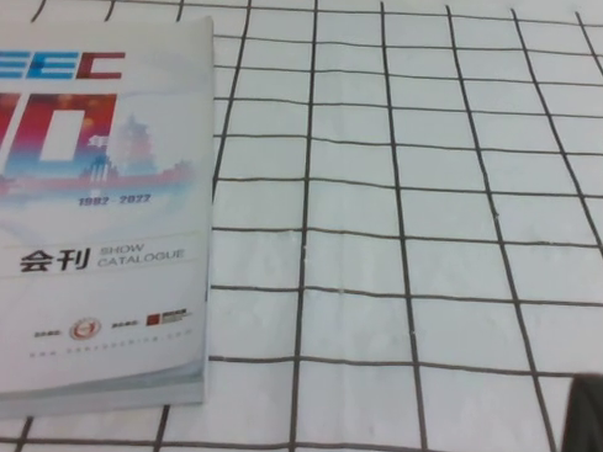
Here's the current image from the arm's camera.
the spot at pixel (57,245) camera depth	0.331 meters
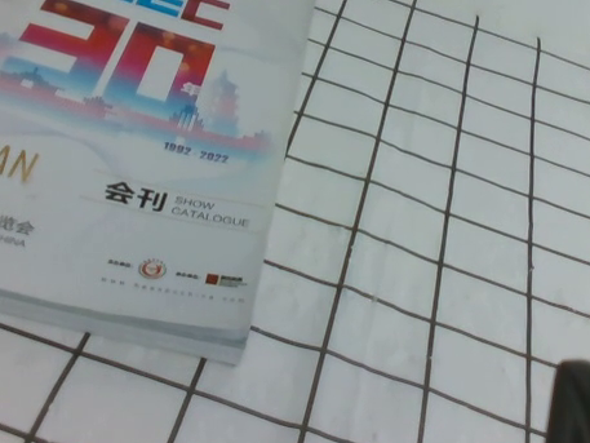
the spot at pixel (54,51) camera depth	0.419 meters
